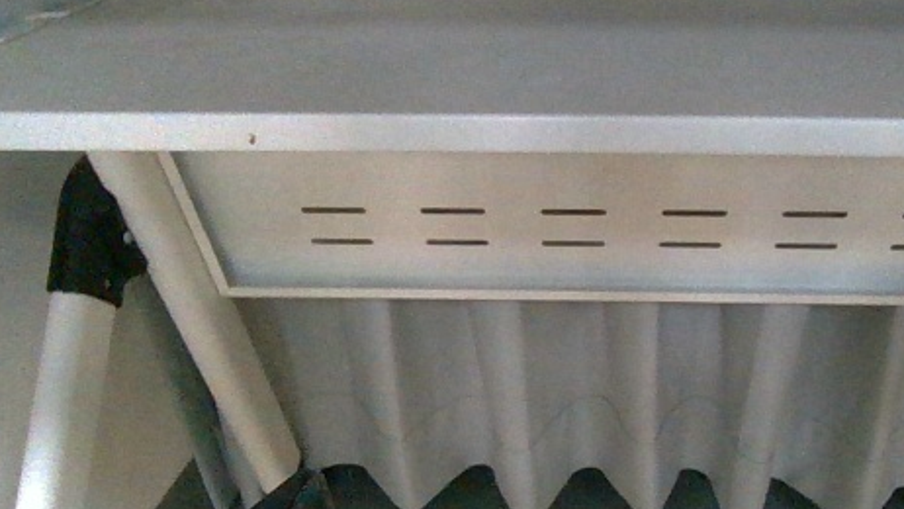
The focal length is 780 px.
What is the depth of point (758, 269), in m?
0.608
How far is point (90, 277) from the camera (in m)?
0.502
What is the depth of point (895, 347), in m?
0.656
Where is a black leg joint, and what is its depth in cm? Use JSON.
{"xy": [90, 230], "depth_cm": 50.6}
